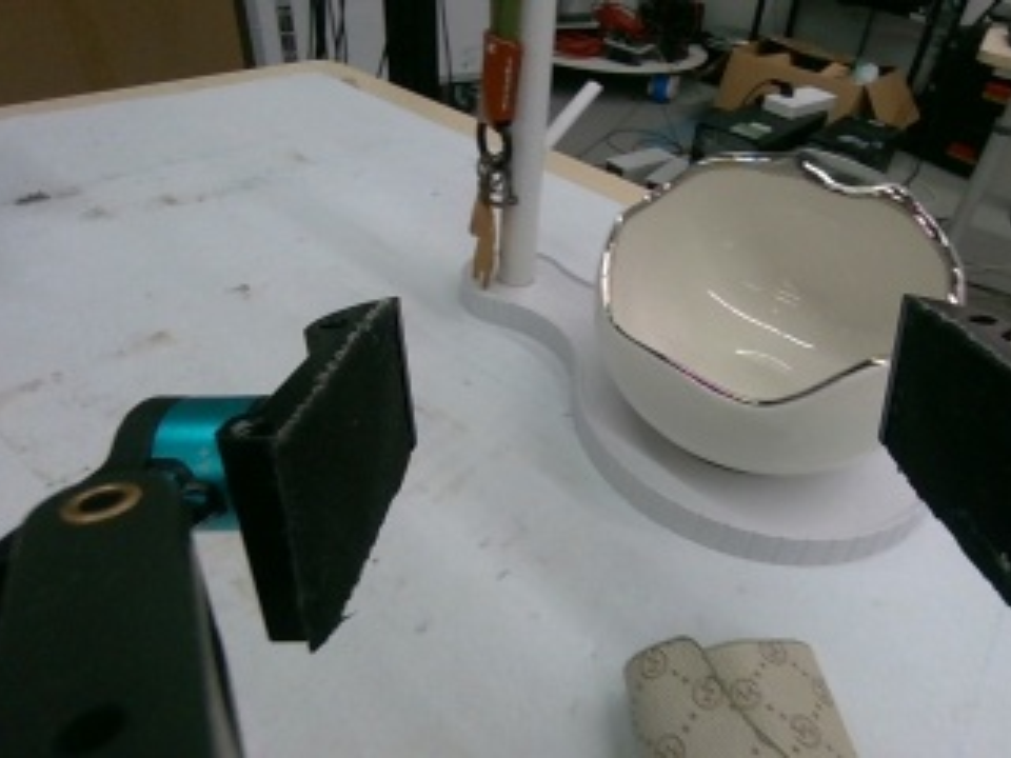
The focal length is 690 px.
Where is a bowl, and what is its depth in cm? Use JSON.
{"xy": [762, 260], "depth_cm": 30.6}
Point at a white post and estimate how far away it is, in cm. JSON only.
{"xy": [522, 127], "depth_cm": 31.4}
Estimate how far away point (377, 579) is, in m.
0.229
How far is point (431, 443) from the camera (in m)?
0.281
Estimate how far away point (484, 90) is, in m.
0.299
